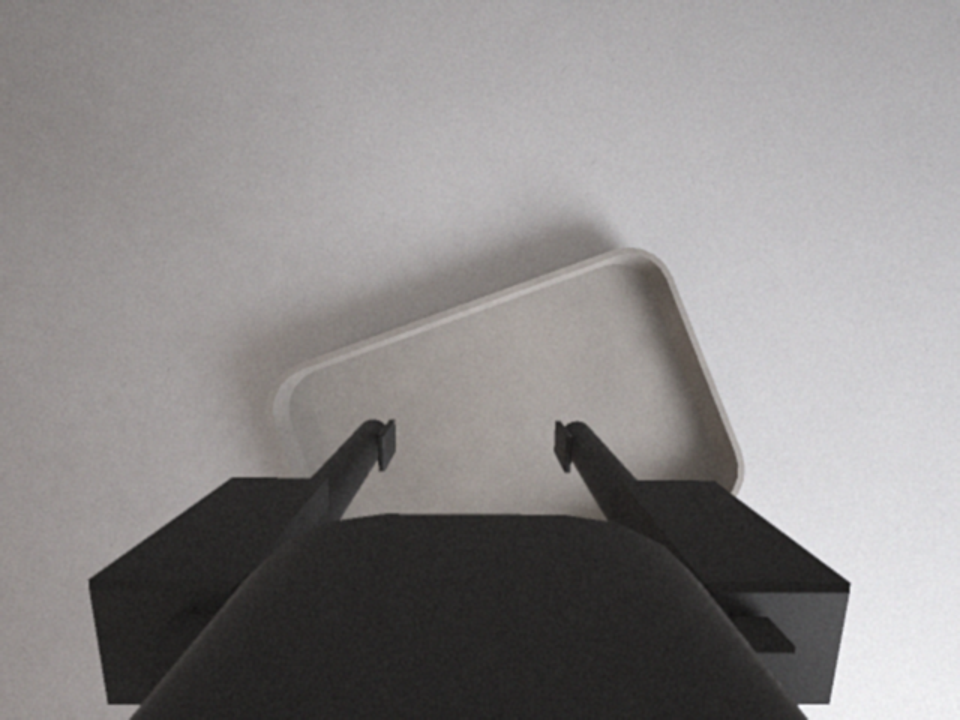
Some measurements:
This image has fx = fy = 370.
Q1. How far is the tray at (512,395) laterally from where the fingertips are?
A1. 25 millimeters to the right

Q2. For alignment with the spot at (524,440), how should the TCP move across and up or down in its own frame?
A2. 34 millimeters to the right; 42 millimeters down

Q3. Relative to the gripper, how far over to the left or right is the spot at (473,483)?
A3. 2 millimeters to the left

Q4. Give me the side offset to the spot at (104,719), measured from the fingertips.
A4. 238 millimeters to the left

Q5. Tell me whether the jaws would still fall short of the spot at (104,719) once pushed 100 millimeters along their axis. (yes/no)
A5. no

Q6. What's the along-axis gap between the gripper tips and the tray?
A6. 111 millimeters

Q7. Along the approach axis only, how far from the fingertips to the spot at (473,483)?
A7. 97 millimeters

